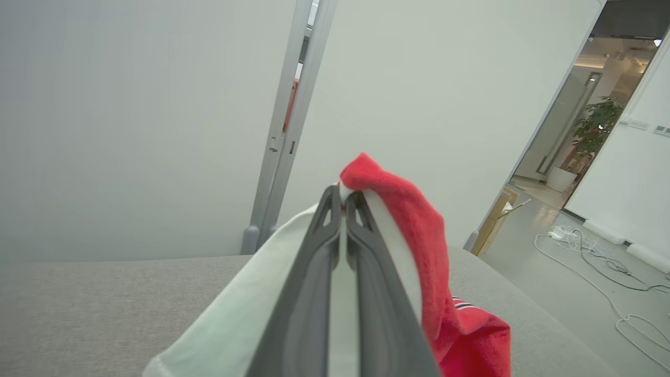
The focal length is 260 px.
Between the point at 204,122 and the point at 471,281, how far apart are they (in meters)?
0.68

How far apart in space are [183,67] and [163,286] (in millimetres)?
403

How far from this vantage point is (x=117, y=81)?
18.11 inches

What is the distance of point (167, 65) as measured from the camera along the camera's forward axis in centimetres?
48.1

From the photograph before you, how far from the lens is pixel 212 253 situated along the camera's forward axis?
703 mm

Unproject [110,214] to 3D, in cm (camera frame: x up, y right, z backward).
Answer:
(-7.7, -49.9, -55.6)

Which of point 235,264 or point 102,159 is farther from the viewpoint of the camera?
point 102,159

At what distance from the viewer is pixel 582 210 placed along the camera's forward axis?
2838 millimetres

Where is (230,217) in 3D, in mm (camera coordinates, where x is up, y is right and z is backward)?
(-97, -273, -677)

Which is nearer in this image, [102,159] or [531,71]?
[102,159]

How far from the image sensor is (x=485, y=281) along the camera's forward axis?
22.84 inches

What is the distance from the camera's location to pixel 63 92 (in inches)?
17.03

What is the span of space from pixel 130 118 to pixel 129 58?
0.11 metres

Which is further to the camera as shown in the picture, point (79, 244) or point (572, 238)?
point (572, 238)

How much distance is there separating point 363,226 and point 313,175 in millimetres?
641

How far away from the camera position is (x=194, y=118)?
0.54m

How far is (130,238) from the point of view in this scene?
0.60 metres
